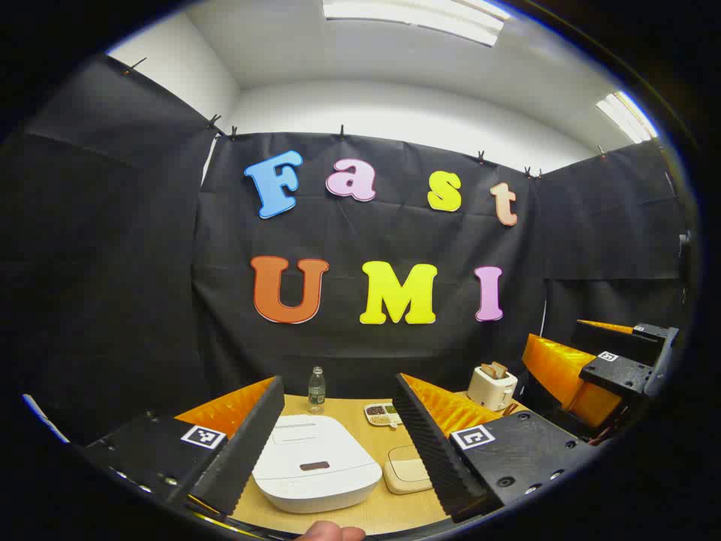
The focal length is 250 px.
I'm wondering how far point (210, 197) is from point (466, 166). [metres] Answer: 1.218 m
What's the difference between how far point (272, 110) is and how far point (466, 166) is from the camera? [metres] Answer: 0.189 m
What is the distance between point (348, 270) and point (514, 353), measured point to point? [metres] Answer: 0.913 m
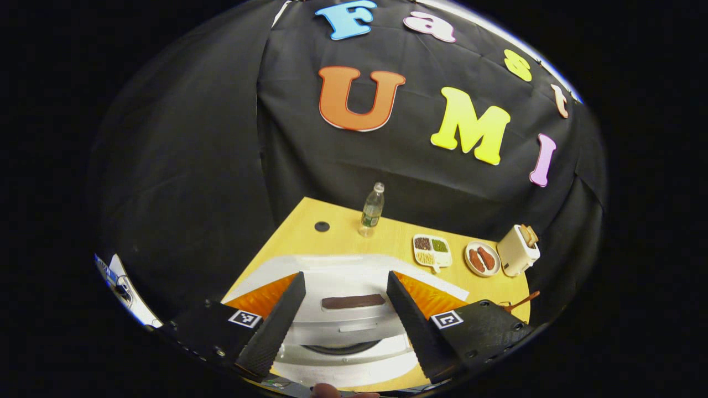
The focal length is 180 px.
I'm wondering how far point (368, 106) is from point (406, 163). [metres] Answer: 0.281 m
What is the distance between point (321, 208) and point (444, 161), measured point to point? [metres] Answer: 0.511 m
